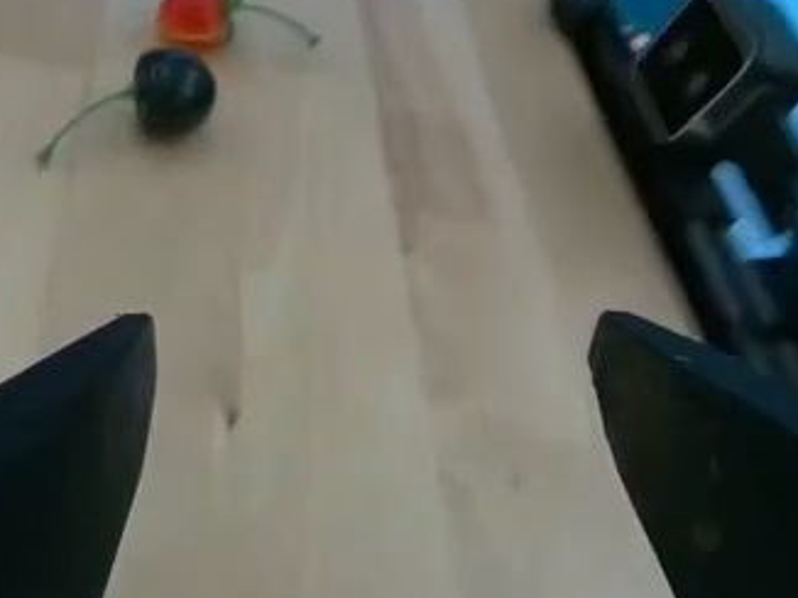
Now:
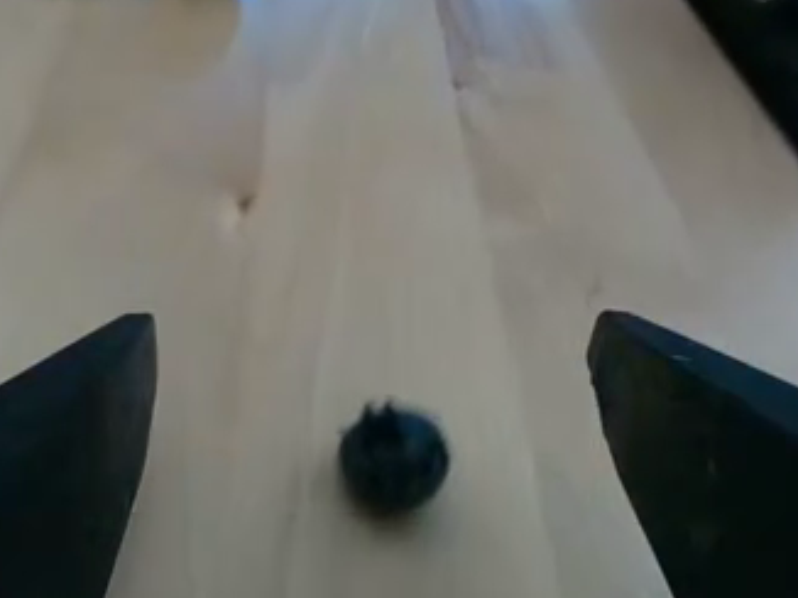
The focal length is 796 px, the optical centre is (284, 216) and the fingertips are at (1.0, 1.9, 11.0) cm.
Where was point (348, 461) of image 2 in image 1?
out of view
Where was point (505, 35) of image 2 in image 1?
[444, 176]
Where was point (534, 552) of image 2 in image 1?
out of view
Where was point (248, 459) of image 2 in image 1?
out of view
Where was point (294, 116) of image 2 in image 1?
[268, 307]
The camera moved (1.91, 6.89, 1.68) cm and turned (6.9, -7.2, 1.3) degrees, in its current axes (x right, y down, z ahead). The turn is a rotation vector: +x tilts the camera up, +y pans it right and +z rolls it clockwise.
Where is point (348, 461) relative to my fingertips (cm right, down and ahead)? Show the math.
Match in image 1: out of view, so can't triangulate
Depth: about 11.6 cm
Right of the camera = (x - centre x) * depth / focal length = (348 - 284) * 11.6 / 796 = 0.9 cm
Down from the camera = (y - centre y) * depth / focal length = (461 - 216) * 11.6 / 796 = 3.6 cm
Offset = (right, down, depth) - fingertips = (0.9, 3.6, 11.6) - (1.0, 1.9, 11.0) = (-0.1, 1.7, 0.6) cm
Between the fingers? maybe
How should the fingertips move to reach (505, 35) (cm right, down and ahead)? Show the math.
Match in image 1: (444, 176)
Lens distortion: small
Corrected for the turn = (444, 176) rotated by (-6.9, 7.2, -1.3) degrees = (552, 267)
Parallax in y = 267 - 35 = 232 px
Pixels from centre = 267 - 216 = 51 px
Depth = (focal length * move down - pixels from centre * move ahead) / parallax = (796 * 6.89 - 51 * 1.68) / 232 = (5484.44 - 85.68) / 232 = 5398.76 / 232 = 23.3 cm
Right of the camera = (x - centre x) * depth / focal length = (505 - 284) * 23.3 / 796 = 6.5 cm
Down from the camera = (y - centre y) * depth / focal length = (35 - 216) * 23.3 / 796 = -5.3 cm
Offset = (right, down, depth) - fingertips = (6.5, -5.3, 23.3) - (1.0, 1.9, 11.0) = (5.5, -7.2, 12.3) cm
Between the fingers? no
